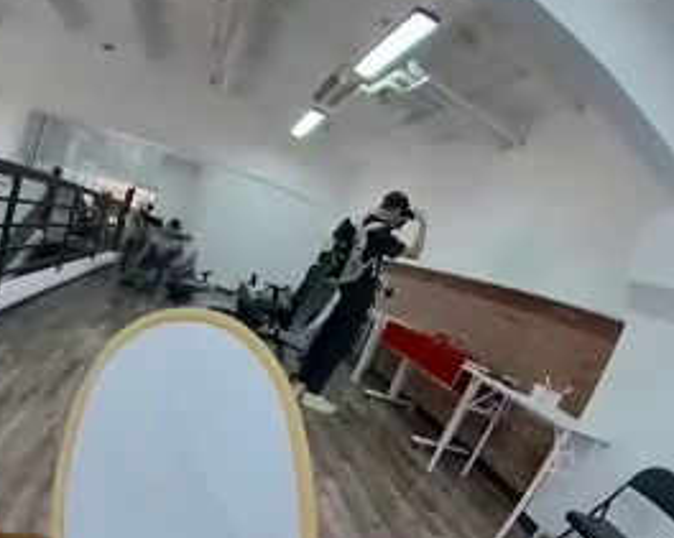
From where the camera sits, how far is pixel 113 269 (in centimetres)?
493.4

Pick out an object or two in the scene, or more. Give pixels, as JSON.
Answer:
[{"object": "slipper", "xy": [185, 457]}]

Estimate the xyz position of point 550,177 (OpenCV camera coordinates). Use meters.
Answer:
(1.753, -0.808, 3.204)

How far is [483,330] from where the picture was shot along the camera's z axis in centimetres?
337.8

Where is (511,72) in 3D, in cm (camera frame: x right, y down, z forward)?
(149.2, -169.5, 325.1)

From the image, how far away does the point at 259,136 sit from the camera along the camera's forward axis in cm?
604.9

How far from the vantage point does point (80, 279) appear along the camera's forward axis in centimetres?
373.9

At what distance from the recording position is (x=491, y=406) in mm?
2552

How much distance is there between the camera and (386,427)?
2.991 metres

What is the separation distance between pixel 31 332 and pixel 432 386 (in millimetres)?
3437

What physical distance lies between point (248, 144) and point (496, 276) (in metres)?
4.267

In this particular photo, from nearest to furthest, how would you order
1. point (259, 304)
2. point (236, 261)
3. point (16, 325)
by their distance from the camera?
point (16, 325) → point (259, 304) → point (236, 261)

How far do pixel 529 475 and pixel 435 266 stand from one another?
89.98 inches

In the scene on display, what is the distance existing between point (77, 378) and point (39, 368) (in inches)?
8.55

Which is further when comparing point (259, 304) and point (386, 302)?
point (386, 302)

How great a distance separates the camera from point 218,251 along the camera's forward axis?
5796 millimetres

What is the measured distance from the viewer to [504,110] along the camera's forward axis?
12.401ft

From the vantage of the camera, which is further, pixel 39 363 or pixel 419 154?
pixel 419 154
